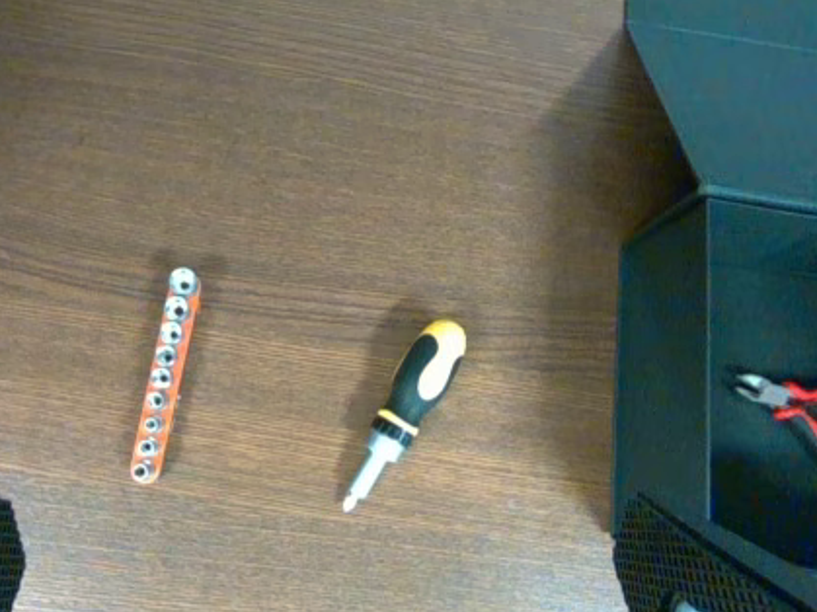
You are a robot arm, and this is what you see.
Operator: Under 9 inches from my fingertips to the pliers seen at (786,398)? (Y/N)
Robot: N
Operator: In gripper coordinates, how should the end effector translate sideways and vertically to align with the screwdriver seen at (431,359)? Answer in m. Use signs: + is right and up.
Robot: 0.059, -0.108
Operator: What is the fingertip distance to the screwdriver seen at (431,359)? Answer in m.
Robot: 0.260
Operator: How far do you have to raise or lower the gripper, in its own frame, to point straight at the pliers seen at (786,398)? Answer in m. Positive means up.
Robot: -0.145
